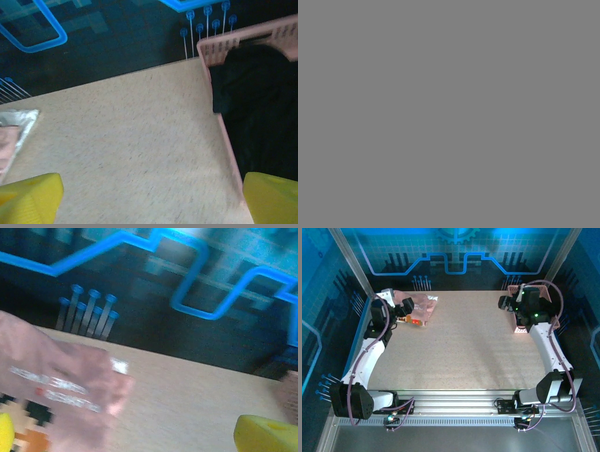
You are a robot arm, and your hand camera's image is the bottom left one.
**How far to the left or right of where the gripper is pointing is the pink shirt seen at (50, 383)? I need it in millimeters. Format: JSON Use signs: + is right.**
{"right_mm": -111}

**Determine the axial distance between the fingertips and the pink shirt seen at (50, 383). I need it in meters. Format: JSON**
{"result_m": 0.208}

